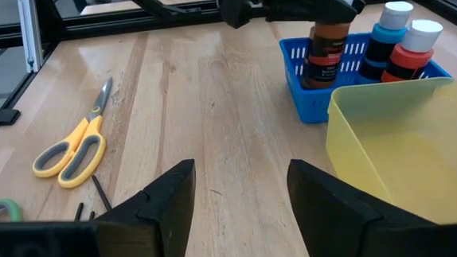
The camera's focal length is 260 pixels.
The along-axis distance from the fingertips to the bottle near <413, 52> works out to 170 mm.
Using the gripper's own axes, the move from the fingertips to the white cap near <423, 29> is 186 mm to the right, 56 mm up and 163 mm forward.
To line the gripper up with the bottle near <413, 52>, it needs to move 187 mm to the right.
